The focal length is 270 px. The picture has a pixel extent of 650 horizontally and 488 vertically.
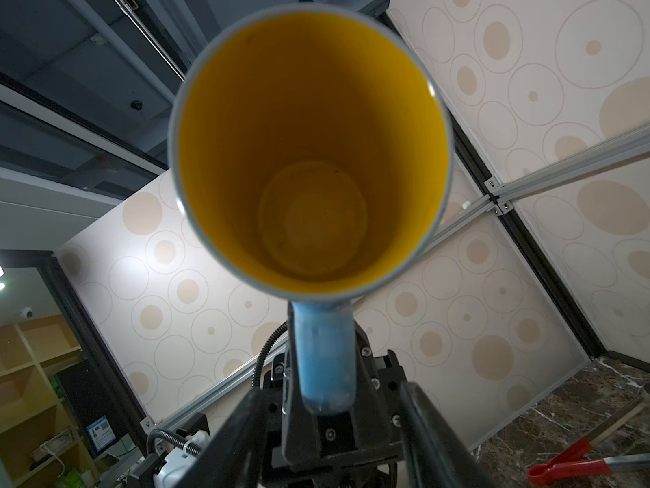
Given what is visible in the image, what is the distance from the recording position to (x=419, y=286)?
69.1 centimetres

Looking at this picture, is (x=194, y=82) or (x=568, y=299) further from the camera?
(x=568, y=299)

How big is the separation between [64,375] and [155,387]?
0.251 meters

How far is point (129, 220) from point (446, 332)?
0.858 m

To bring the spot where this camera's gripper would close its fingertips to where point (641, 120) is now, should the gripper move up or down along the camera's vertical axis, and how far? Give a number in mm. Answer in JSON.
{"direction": "up", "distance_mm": 204}

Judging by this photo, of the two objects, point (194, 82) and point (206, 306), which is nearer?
point (194, 82)

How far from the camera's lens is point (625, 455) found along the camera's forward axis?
0.430 meters

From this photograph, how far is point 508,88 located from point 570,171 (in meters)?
0.184

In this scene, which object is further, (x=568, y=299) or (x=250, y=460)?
(x=568, y=299)

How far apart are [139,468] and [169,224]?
0.522 metres

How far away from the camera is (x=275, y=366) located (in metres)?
0.200

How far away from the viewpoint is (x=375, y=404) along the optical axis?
0.484ft

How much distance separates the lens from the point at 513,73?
0.476 m

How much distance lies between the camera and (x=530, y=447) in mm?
533

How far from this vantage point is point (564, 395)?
22.81 inches

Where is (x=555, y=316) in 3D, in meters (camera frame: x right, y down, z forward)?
(0.589, 0.172, 0.676)

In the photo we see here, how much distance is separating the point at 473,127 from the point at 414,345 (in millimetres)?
520

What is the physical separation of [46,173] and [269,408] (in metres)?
3.037

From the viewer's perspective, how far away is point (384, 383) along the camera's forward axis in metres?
0.191

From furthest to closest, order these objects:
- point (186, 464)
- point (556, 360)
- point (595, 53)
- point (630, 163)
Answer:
1. point (556, 360)
2. point (630, 163)
3. point (595, 53)
4. point (186, 464)

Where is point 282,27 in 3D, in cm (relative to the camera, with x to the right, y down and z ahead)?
(-1.3, -6.4, 8.6)

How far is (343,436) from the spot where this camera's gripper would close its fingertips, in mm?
74

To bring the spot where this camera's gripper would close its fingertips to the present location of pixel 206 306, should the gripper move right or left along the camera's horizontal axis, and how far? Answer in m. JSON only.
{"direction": "left", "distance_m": 0.301}

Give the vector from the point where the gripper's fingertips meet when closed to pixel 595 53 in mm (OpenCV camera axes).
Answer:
(366, -292, 260)

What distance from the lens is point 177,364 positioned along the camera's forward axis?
703 mm

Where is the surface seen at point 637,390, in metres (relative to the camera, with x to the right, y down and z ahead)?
(0.596, 0.261, 0.498)

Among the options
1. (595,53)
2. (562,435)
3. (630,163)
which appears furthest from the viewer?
(562,435)
